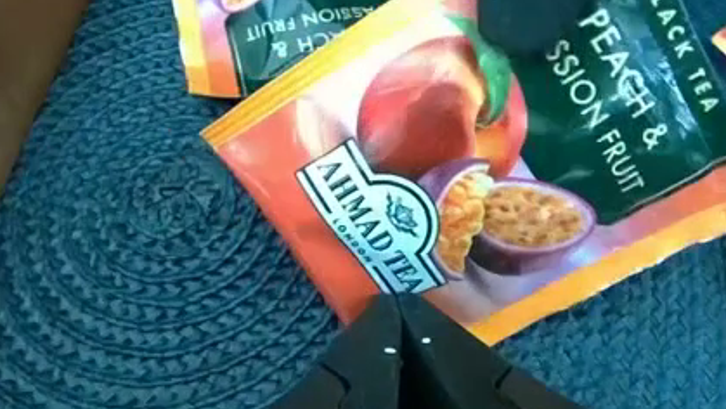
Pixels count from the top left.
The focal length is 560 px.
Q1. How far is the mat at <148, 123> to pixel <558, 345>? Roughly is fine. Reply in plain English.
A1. roughly 92 millimetres

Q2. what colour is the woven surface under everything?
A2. dark teal blue

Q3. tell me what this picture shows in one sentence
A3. a black gripper is over some ahmad tea peach & passion fruit sachets lying on a blue woven surface.

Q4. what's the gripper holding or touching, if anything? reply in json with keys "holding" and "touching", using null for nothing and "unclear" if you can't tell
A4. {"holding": null, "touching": "unclear"}

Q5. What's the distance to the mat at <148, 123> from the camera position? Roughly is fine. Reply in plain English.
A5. Its depth is about 116 millimetres.

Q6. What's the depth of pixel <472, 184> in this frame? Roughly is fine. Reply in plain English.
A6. About 102 millimetres.

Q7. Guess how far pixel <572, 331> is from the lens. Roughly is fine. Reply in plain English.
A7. Approximately 104 millimetres.

